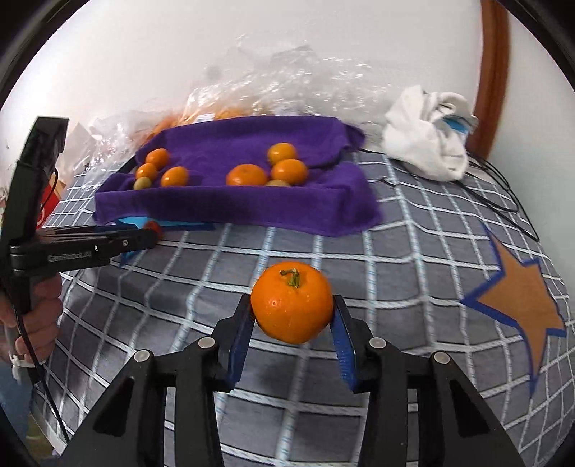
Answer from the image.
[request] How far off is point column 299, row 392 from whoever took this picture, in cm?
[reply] 10.7 cm
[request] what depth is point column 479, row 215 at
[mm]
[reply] 201 mm
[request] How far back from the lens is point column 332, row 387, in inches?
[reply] 4.3 in
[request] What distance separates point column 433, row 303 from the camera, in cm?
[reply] 13.4 cm
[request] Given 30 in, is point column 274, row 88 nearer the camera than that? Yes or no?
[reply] yes
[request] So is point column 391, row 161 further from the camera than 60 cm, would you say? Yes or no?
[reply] no
